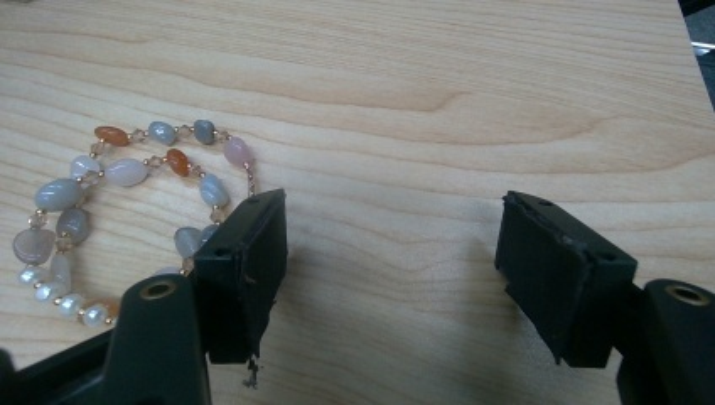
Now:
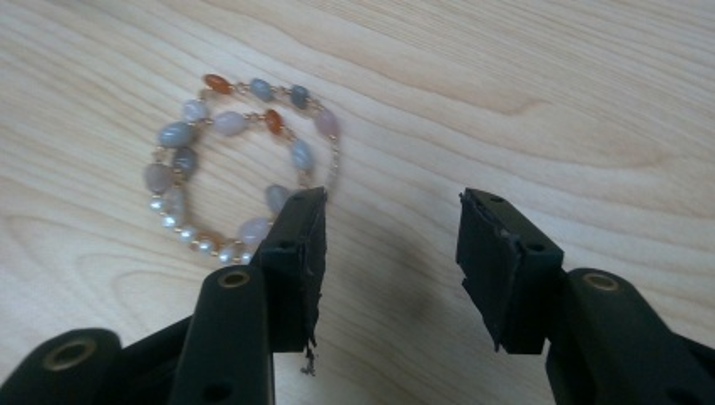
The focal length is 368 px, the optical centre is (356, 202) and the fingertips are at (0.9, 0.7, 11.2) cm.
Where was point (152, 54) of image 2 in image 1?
[39, 122]
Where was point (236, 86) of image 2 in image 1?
[134, 135]
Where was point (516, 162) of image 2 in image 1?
[451, 154]
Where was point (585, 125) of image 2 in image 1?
[511, 107]
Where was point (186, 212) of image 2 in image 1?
[75, 281]
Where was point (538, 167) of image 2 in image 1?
[475, 155]
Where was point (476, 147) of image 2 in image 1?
[405, 148]
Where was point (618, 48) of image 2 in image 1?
[520, 36]
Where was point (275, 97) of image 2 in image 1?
[180, 139]
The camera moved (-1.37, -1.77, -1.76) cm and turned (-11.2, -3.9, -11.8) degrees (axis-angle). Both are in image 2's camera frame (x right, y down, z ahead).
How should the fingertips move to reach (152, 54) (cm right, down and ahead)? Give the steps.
Same point in image 1: (39, 122)
Lens distortion: small
Corrected for the turn = (39, 122) rotated by (11.2, 3.9, 11.8) degrees = (88, -15)
Shift in y = -15 - 54 = -69 px
Pixels from centre = -15 - 202 = -217 px
Depth = (focal length * move down - pixels from centre * move ahead) / shift = (368 * (-1.77) - (-217) * (-1.76)) / (-69) = (-651.36 - 381.92) / (-69) = -1033.28 / (-69) = 15.0 cm
Right of the camera = (x - centre x) * depth / focal length = (152 - 356) * 15.0 / 368 = -8.3 cm
Down from the camera = (y - centre y) * depth / focal length = (54 - 202) * 15.0 / 368 = -6.0 cm
From the fingertips = (right, down, depth) - fingertips = (-8.3, -6.0, 15.0) - (0.9, 0.7, 11.2) = (-9.2, -6.7, 3.8) cm
Is that point where the fingertips would close? no
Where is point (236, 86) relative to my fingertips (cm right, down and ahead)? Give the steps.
Same point in image 1: (134, 135)
Lens distortion: small
Corrected for the turn = (134, 135) rotated by (11.2, 3.9, 11.8) degrees = (179, 17)
Shift in y = 17 - 86 = -69 px
Pixels from centre = 17 - 202 = -185 px
Depth = (focal length * move down - pixels from centre * move ahead) / shift = (368 * (-1.77) - (-185) * (-1.76)) / (-69) = (-651.36 - 325.6) / (-69) = -976.96 / (-69) = 14.2 cm
Right of the camera = (x - centre x) * depth / focal length = (236 - 356) * 14.2 / 368 = -4.6 cm
Down from the camera = (y - centre y) * depth / focal length = (86 - 202) * 14.2 / 368 = -4.5 cm
From the fingertips = (right, down, depth) - fingertips = (-4.6, -4.5, 14.2) - (0.9, 0.7, 11.2) = (-5.5, -5.2, 3.0) cm
Is that point where the fingertips would close? no
